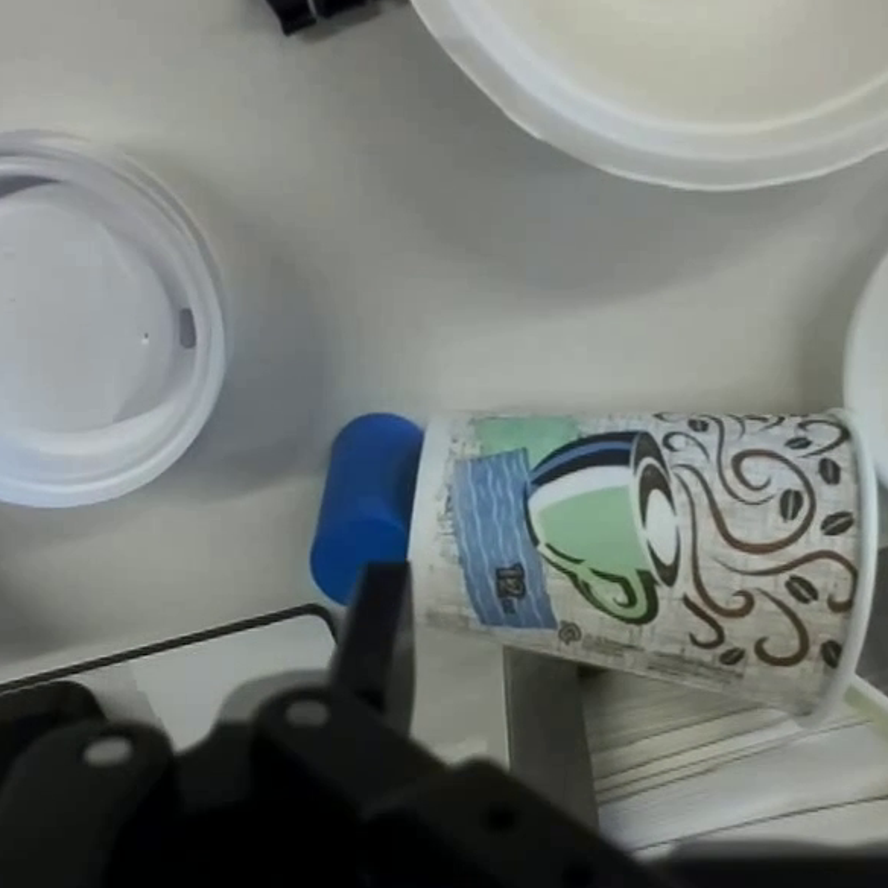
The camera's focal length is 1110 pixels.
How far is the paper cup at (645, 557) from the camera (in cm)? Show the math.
Actual span ~ 6.6 cm
Edge pixels: (643, 415), (647, 675)
Span in pixels = sqrt((647 - 643)**2 + (675 - 415)**2) = 260 px
Depth = focal length * actual span / span in pixels = 1110 * 6.6 / 260 = 28.2 cm
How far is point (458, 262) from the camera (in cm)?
31.5
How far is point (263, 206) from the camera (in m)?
0.304
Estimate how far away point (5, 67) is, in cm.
28.2
